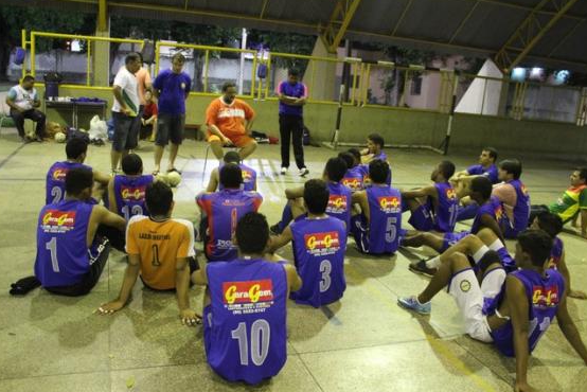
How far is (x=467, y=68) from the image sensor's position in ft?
102

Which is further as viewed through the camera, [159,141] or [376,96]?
[376,96]

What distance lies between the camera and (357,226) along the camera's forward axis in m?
5.65

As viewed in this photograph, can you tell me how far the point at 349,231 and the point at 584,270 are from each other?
104 inches

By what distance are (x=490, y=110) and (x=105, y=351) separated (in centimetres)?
1838

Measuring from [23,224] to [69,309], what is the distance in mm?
2399

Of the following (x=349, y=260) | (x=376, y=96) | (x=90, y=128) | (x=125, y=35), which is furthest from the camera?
(x=376, y=96)

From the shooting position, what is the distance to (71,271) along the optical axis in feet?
13.2

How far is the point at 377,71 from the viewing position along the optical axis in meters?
33.0

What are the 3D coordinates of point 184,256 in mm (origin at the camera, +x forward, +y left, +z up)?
(3830, 778, -437)

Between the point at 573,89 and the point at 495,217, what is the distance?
609 inches

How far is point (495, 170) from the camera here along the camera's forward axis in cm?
739

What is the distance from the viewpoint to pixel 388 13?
54.5ft

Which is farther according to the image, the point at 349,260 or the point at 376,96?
the point at 376,96

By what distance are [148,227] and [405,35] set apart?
15.4 m

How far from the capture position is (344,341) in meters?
3.76

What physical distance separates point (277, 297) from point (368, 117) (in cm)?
1332

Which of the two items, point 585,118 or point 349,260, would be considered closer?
point 349,260

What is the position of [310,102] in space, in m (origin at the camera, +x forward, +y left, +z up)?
(14.99, -0.49, 2.63)

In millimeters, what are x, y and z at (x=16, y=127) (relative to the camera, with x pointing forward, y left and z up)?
(12501, 6486, 1599)

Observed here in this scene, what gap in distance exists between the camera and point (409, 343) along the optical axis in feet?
12.5

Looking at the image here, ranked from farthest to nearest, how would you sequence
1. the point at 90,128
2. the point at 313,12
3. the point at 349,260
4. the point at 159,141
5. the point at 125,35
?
the point at 125,35 → the point at 313,12 → the point at 90,128 → the point at 159,141 → the point at 349,260

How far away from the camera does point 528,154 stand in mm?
17847
